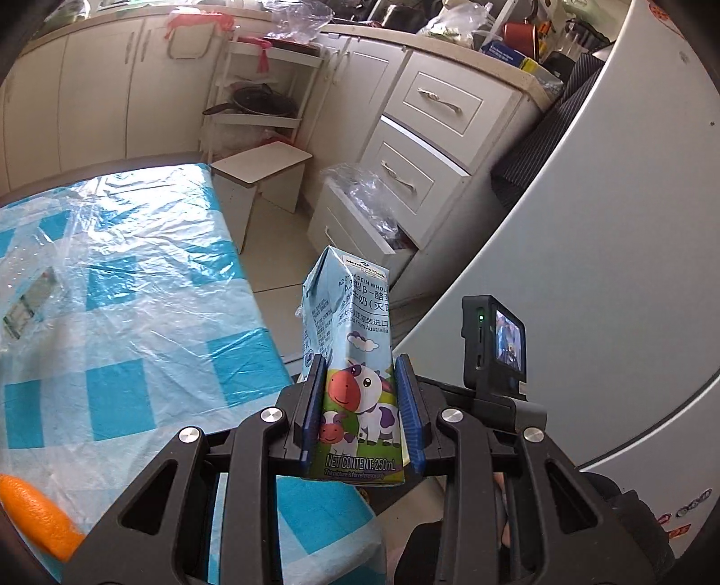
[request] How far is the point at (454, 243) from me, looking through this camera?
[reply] 68.1 cm
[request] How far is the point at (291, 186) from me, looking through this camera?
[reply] 99.0 cm
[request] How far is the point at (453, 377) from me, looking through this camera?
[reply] 46.3 cm
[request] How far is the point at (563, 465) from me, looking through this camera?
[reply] 4.7 cm
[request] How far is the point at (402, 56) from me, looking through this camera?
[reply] 53.2 cm
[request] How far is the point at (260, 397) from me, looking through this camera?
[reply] 17.6 cm
